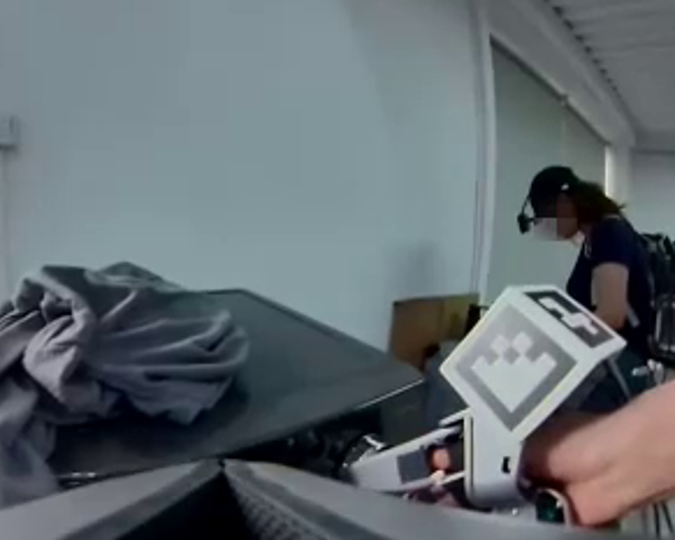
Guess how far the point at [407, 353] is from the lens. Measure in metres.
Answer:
That's 1.454 metres.
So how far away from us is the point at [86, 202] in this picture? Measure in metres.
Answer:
0.689 metres or so.
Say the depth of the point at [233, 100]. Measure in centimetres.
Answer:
That's 89.6 centimetres.
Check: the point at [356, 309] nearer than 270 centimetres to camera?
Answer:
Yes.
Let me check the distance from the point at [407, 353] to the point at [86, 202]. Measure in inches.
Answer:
50.2 inches or so.
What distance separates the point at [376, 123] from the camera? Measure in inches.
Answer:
Close to 48.5 inches.
